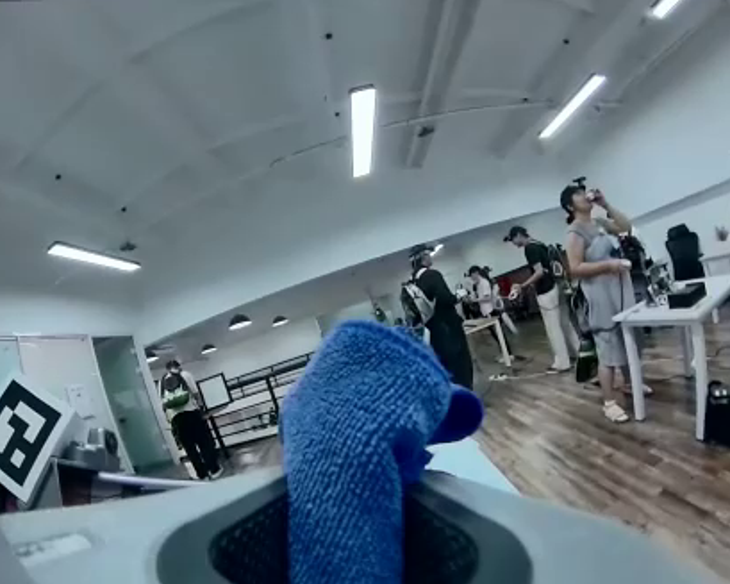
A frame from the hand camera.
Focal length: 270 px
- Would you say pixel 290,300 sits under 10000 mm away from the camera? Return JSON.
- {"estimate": true}
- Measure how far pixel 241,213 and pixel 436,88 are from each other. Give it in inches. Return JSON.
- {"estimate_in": 125.7}
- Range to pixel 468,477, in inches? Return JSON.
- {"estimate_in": 22.3}
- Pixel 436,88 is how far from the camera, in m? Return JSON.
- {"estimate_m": 2.722}
